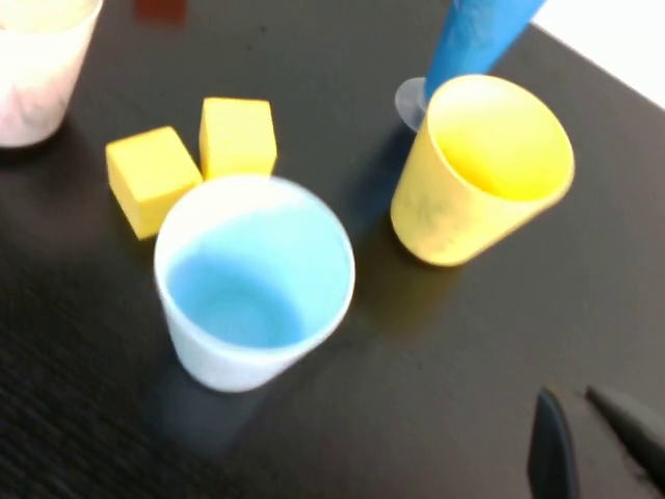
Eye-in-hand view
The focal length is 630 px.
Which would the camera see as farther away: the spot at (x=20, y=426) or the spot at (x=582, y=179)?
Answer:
The spot at (x=582, y=179), I'd say.
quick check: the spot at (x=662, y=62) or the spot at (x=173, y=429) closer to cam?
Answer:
The spot at (x=173, y=429) is closest.
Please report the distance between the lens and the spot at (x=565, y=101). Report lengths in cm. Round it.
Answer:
About 48 cm.
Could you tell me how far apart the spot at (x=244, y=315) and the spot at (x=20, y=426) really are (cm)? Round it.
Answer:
Around 11 cm, point to point.
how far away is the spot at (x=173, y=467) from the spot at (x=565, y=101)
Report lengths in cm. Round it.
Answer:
Somewhere around 38 cm.
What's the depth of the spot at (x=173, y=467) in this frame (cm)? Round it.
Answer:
29 cm or so.
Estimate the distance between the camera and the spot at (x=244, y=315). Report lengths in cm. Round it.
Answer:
It's 32 cm away.
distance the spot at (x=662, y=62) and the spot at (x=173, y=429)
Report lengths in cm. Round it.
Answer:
Somewhere around 48 cm.
